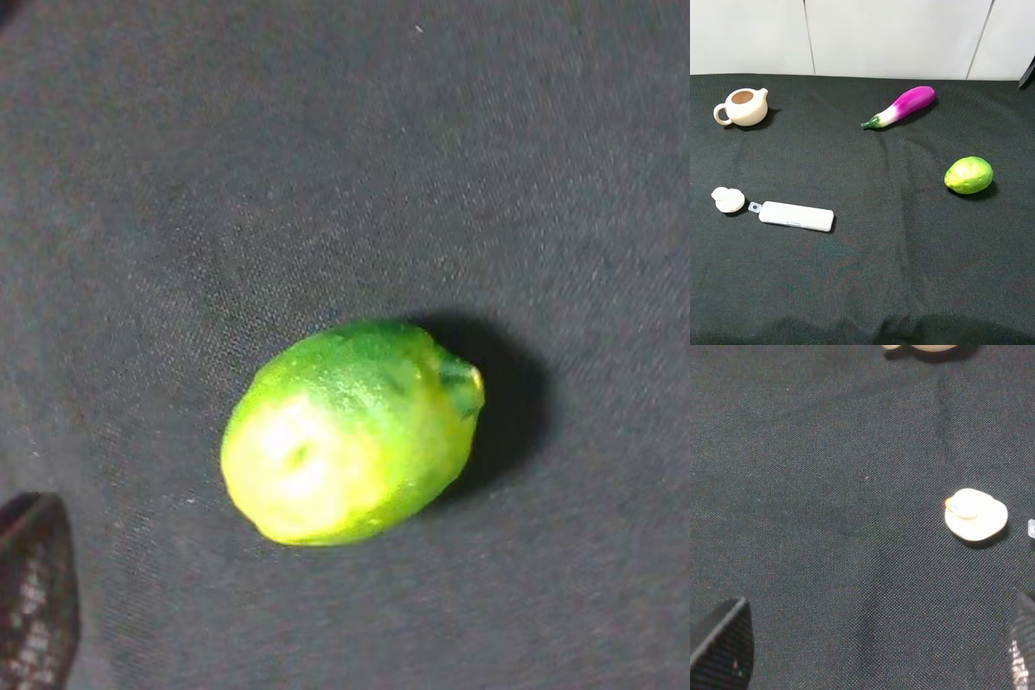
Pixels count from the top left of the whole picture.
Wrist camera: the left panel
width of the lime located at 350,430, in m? ~0.083 m
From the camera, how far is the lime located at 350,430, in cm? ~27.1 cm
